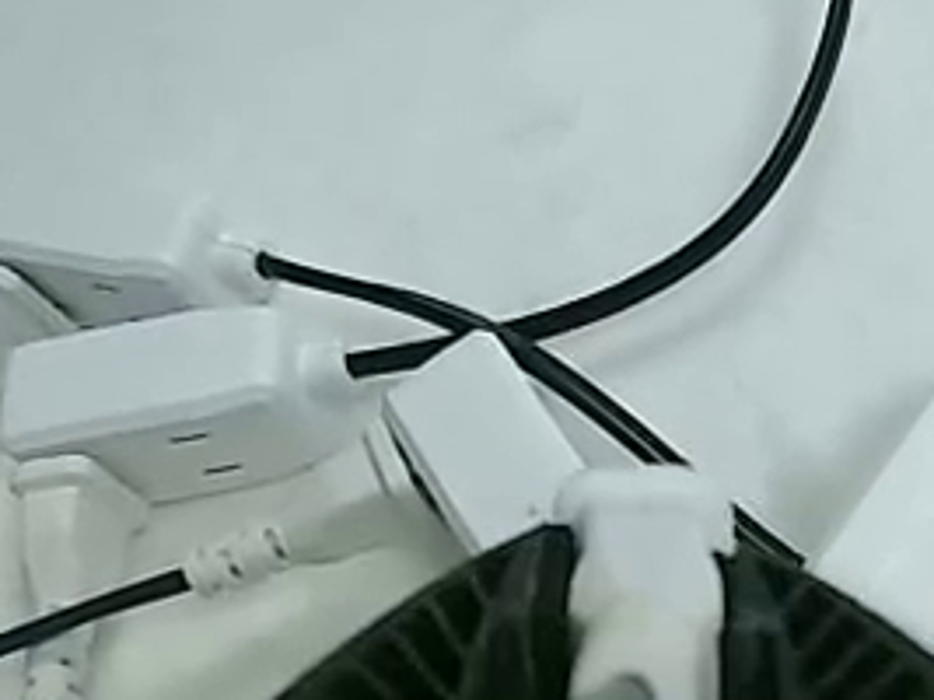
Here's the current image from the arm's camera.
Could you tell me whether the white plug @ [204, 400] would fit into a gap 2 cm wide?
Nope.

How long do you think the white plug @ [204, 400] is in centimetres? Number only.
5.3

